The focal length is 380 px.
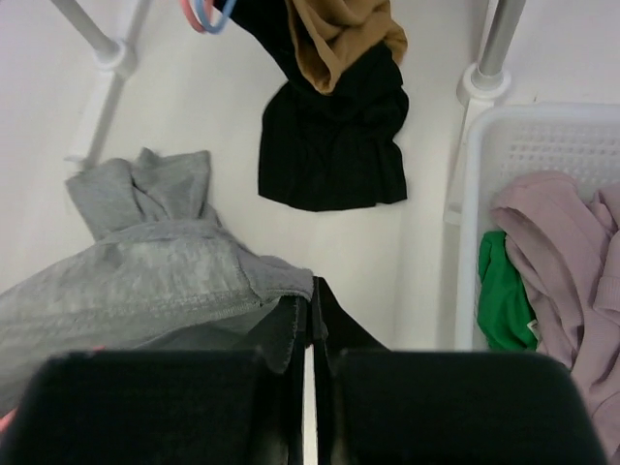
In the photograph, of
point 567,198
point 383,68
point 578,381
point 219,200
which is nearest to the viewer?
point 578,381

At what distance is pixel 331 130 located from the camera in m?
0.478

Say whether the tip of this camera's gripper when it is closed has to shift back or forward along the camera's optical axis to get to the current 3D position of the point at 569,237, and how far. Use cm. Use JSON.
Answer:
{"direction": "forward", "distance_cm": 17.6}

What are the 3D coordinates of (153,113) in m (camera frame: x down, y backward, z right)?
(-0.178, -0.544, -0.232)

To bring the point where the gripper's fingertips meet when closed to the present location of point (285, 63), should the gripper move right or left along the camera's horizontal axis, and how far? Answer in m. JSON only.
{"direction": "left", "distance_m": 0.023}

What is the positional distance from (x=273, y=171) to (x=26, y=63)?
0.480m

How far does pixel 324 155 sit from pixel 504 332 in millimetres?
282

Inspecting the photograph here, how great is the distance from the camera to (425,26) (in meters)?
0.517

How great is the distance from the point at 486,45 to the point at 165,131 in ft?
1.379

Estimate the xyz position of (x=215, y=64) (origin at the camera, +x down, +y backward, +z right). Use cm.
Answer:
(-25.2, -55.2, -14.4)

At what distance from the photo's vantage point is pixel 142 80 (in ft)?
1.850

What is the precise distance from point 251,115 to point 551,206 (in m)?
0.376

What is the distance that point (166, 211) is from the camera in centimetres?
49.2

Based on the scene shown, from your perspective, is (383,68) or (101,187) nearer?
(383,68)

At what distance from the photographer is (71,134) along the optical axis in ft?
1.828

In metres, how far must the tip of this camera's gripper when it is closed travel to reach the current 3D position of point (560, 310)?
0.274

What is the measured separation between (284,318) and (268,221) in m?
0.378

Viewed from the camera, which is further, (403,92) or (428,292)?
(403,92)

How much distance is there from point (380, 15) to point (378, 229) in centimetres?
26.8

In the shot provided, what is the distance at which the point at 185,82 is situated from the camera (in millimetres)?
551

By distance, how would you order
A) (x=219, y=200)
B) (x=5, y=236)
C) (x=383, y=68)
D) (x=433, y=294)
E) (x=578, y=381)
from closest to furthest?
1. (x=578, y=381)
2. (x=433, y=294)
3. (x=383, y=68)
4. (x=219, y=200)
5. (x=5, y=236)

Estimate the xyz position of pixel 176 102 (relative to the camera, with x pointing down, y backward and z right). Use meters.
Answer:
(-0.194, -0.544, -0.198)

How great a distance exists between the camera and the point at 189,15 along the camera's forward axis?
18.9cm

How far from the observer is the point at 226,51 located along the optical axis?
55.5 centimetres

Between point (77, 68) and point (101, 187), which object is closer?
point (101, 187)

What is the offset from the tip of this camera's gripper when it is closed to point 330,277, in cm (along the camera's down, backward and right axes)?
(2.8, -29.4, 2.1)

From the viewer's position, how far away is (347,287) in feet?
1.434
